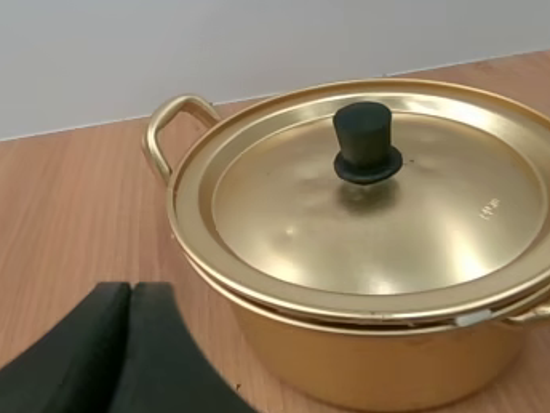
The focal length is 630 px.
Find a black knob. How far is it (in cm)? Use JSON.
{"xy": [366, 160], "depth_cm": 24.3}
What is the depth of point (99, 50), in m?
0.47
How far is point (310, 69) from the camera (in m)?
0.48
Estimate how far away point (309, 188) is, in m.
0.25
